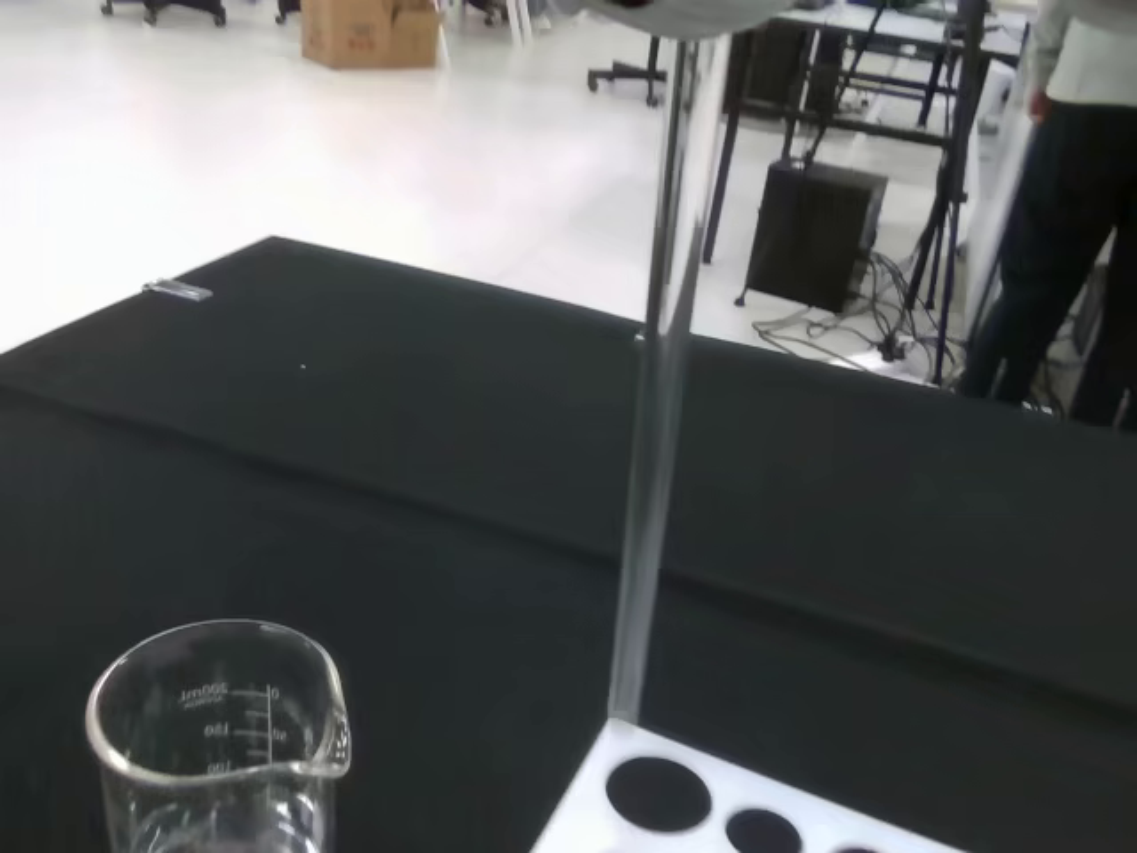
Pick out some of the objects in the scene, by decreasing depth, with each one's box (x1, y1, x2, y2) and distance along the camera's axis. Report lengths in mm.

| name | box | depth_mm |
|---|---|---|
| black tripod | [588, 37, 666, 107] | 5291 |
| cardboard box | [302, 0, 441, 69] | 4807 |
| black computer tower | [746, 160, 887, 313] | 2988 |
| black desk | [0, 240, 1137, 853] | 548 |
| white rack with holes | [533, 720, 959, 853] | 417 |
| clear glass beaker | [85, 620, 350, 853] | 352 |

